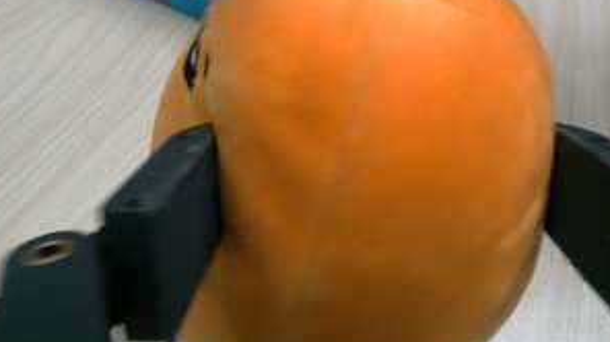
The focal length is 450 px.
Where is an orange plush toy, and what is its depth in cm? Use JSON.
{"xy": [369, 91], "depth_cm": 7.1}
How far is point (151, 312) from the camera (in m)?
0.06
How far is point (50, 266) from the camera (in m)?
0.06
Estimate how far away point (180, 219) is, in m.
0.07
